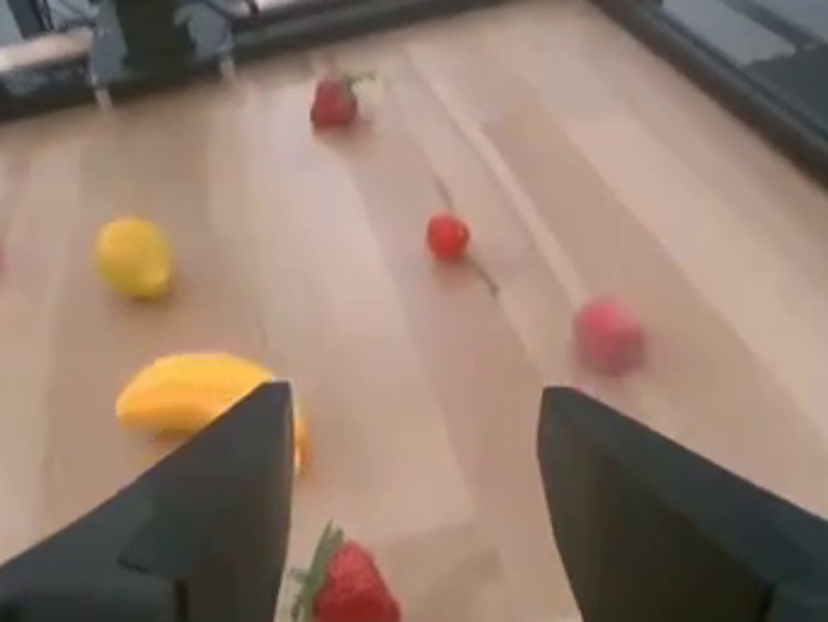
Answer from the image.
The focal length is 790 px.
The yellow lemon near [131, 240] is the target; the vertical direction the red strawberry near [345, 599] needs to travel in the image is up.
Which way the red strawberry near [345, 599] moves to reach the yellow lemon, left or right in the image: left.
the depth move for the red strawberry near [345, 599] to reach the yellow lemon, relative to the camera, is farther
